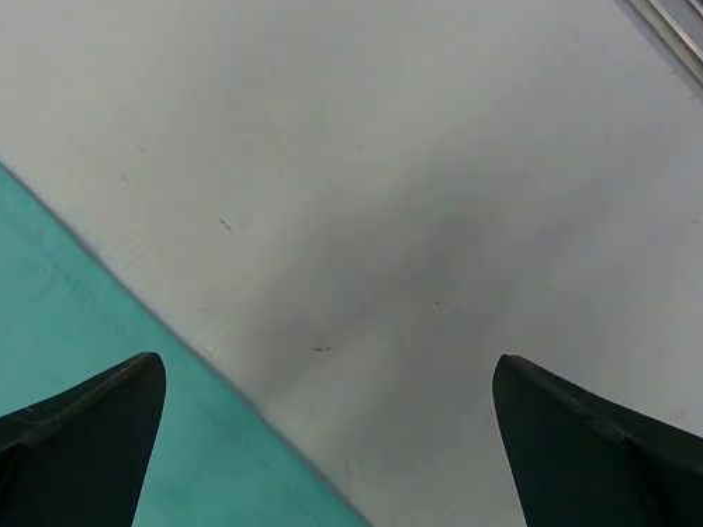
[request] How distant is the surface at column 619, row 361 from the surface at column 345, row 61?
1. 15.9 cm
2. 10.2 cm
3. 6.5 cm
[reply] 1. 15.9 cm
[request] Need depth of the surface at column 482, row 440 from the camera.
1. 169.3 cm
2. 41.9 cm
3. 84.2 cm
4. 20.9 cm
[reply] 4. 20.9 cm
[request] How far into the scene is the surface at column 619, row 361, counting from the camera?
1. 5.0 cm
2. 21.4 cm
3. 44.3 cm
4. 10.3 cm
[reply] 2. 21.4 cm
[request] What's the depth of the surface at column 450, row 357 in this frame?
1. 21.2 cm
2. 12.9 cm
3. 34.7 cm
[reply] 1. 21.2 cm
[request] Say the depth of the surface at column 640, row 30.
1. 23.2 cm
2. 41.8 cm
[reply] 1. 23.2 cm
